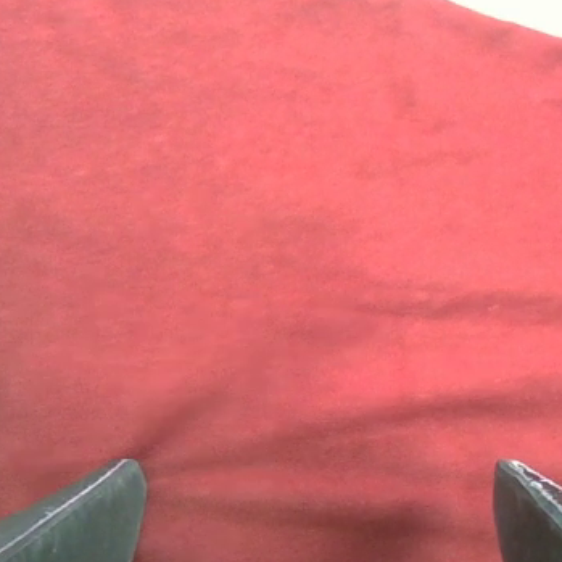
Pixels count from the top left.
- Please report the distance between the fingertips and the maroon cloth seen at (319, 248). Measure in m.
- About 0.07 m.
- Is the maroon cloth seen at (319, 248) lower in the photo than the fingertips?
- No.
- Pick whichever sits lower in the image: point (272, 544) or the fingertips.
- Point (272, 544).
